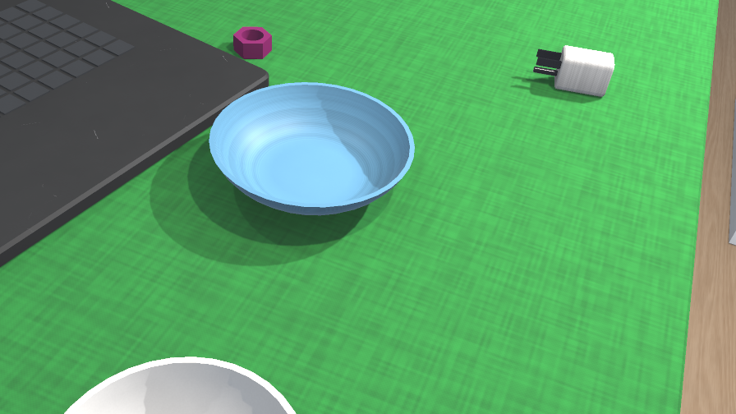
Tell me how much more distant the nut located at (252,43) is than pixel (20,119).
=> 9.1 centimetres.
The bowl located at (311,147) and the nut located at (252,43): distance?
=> 12.3 centimetres.
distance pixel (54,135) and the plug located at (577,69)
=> 37.2 centimetres.
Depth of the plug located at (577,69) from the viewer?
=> 55.9 centimetres.
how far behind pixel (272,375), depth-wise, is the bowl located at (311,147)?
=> 12.9 centimetres.
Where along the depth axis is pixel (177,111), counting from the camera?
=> 49.1 centimetres.
